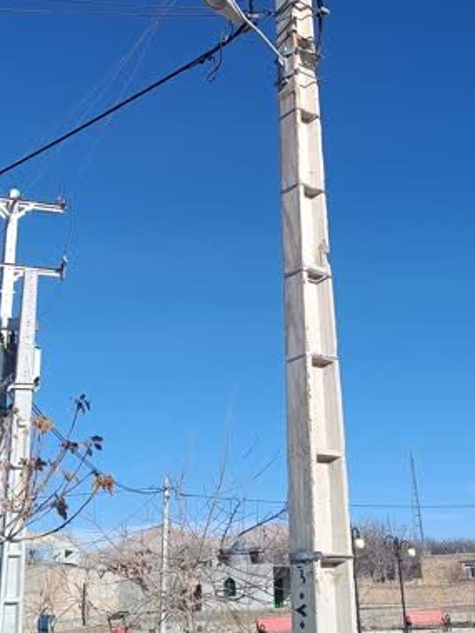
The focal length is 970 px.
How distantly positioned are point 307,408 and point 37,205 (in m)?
15.6

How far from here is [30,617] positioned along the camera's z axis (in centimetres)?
4611

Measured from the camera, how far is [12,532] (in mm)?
15058

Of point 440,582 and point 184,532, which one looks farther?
point 440,582

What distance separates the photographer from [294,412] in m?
7.48

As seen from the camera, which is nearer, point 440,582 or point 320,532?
point 320,532

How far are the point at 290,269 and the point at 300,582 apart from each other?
236 cm

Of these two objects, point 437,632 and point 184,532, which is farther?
point 437,632

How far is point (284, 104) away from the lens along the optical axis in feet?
27.2

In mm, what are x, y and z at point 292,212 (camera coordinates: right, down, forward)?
(453, -864, 7950)

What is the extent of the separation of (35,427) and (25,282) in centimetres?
425

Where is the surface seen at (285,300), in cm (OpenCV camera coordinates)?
(39, -14, 776)

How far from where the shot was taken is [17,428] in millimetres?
17732

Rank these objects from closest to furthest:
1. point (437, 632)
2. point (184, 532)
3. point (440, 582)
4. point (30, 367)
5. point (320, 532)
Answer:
point (320, 532) → point (184, 532) → point (30, 367) → point (437, 632) → point (440, 582)

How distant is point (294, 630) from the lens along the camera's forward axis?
7353mm

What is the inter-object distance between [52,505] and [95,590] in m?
41.0

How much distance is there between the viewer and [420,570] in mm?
75474

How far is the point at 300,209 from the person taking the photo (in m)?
7.91

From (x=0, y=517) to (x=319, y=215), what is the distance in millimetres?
8026

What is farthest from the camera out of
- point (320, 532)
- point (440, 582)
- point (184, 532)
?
point (440, 582)

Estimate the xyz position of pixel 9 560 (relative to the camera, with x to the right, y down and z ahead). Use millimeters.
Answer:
(-4157, 4400, 18280)

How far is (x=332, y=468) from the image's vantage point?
7501 millimetres

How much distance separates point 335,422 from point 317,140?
2430 millimetres
